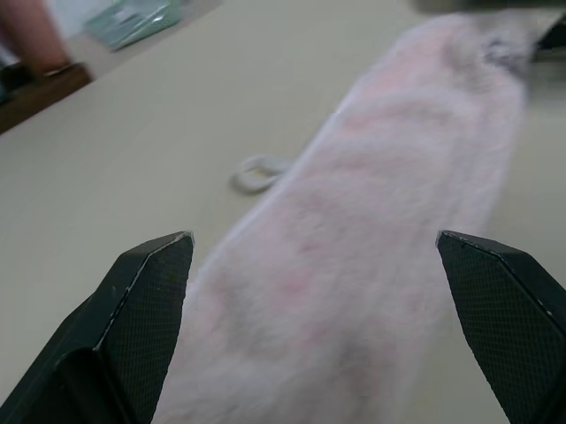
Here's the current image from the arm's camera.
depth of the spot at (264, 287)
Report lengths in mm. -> 167 mm from the camera.
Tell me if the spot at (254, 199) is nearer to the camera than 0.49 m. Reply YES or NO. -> YES
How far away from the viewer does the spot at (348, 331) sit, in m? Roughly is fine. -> Roughly 0.15 m from the viewpoint.
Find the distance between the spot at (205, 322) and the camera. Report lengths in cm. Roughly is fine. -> It's about 16 cm away.
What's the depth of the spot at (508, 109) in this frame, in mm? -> It's about 235 mm away.
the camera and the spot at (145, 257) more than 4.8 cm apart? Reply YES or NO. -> YES
